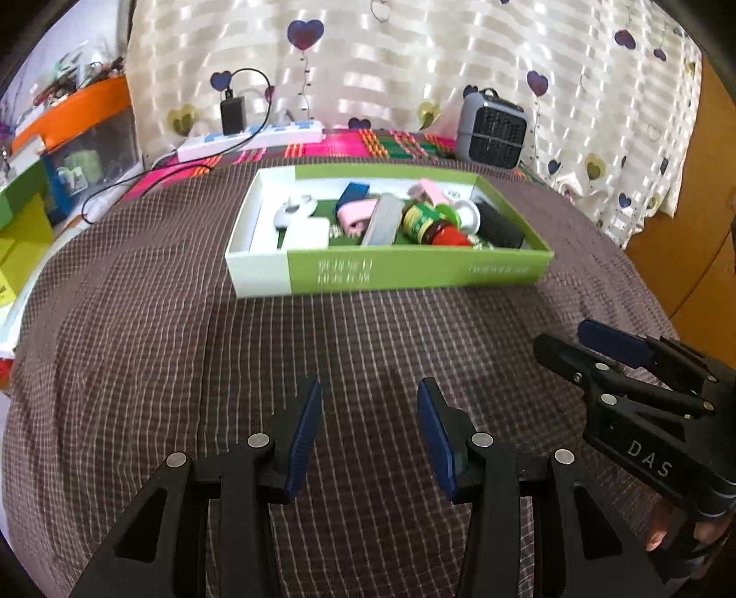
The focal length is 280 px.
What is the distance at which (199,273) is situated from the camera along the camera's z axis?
0.186m

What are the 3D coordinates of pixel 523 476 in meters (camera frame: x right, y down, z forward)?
(0.043, 0.045, 0.059)

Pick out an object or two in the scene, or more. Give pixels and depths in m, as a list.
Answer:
- checked bench (184, 345): 0.148 m

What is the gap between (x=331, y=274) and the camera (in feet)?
0.563

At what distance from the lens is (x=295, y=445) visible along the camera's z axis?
7.4 centimetres

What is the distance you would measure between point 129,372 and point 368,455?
0.154 m

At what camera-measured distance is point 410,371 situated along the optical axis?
0.156m

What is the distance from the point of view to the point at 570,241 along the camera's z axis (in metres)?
0.286

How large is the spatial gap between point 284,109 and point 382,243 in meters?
0.435

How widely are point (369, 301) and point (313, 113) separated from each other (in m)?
0.467

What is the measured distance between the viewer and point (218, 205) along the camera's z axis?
25.1 cm

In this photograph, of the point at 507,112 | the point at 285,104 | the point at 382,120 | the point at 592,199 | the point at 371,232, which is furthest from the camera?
the point at 592,199

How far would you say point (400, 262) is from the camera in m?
0.173

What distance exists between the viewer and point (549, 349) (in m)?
0.122

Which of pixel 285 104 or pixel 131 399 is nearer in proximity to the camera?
pixel 131 399

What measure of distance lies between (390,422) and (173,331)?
0.146 meters

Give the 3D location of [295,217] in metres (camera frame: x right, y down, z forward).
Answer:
(-0.057, -0.075, 0.210)

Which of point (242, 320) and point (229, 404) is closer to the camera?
point (229, 404)
